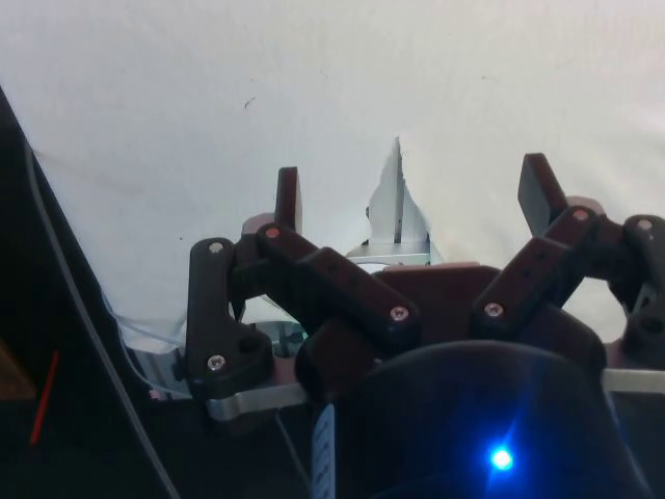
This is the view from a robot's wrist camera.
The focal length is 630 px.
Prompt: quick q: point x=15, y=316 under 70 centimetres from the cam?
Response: no

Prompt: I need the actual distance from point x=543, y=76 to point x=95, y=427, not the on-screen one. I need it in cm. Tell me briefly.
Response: In the real scene, point x=543, y=76 and point x=95, y=427 are separated by 94.8 centimetres, point to point.

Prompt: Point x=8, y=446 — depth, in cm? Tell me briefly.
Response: Point x=8, y=446 appears at a camera distance of 111.3 centimetres.

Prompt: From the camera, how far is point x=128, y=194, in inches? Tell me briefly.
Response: Measured from the camera, point x=128, y=194 is 27.9 inches away.

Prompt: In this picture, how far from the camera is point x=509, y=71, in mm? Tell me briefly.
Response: In this image, the depth of point x=509, y=71 is roughly 603 millimetres.

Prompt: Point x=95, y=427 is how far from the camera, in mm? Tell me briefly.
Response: From the lens, point x=95, y=427 is about 1137 millimetres away.

